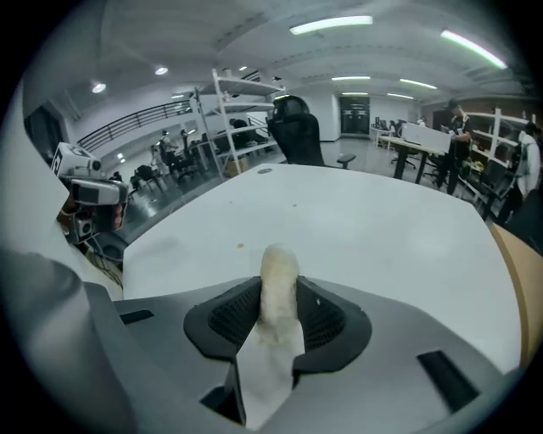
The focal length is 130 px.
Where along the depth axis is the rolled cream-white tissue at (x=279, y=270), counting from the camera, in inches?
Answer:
4.0
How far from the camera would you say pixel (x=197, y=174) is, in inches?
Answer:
125.4
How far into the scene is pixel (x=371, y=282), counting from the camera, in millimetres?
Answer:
113
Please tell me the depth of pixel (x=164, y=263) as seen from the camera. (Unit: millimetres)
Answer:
176
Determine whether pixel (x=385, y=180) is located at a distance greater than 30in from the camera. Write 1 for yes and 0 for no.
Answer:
0
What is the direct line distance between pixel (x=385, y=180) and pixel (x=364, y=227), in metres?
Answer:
0.235
